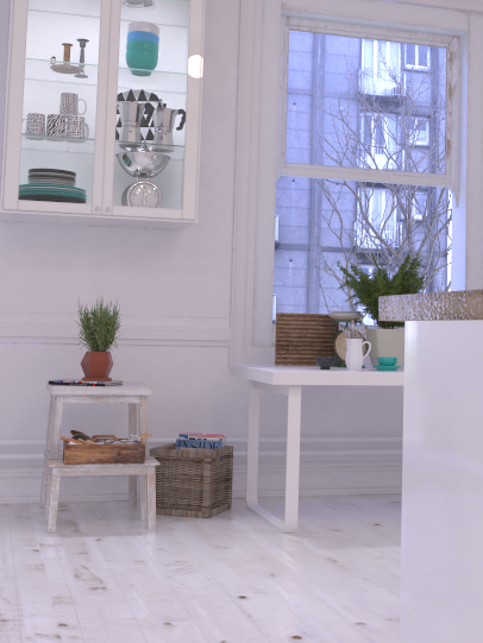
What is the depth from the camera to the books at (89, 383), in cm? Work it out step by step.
Opposite edges: (47, 383), (122, 383)
Actual size parallel to the image plane ≈ 31.1 cm
Size in pixels = 122 − 47 = 75 px
Focal length ≈ 1050 px
Distance = focal length × actual size / size in pixels = 1050 × 31.1 / 75 = 435.4 cm
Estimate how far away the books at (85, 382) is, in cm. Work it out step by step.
Opposite edges: (47, 382), (122, 383)
Actual size parallel to the image plane ≈ 31.0 cm
Size in pixels = √((122 − 47)² + (383 − 382)²) = 75 px
Distance = focal length × actual size / size in pixels = 1050 × 31.0 / 75 = 434.0 cm
